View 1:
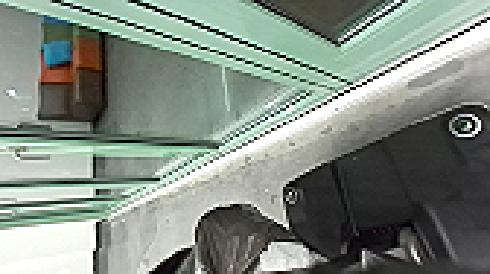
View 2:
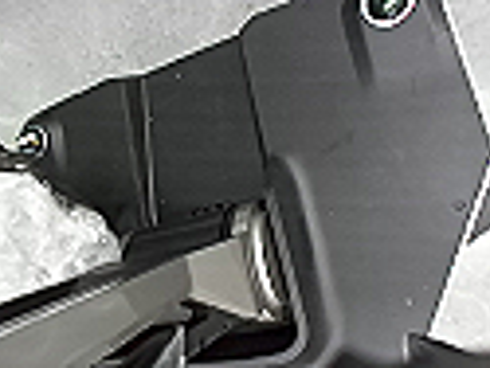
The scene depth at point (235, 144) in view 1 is 156.9 cm.
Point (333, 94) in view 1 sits 109.6 cm from the camera.
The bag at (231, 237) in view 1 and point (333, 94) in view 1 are 72.2 cm apart.
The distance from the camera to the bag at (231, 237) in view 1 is 69.5 cm.
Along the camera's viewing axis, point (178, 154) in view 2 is 51.8 cm out.
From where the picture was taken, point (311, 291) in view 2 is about 36.7 cm away.
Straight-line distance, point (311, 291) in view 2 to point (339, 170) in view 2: 13.3 cm.
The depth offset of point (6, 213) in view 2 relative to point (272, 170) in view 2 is -14.7 cm.
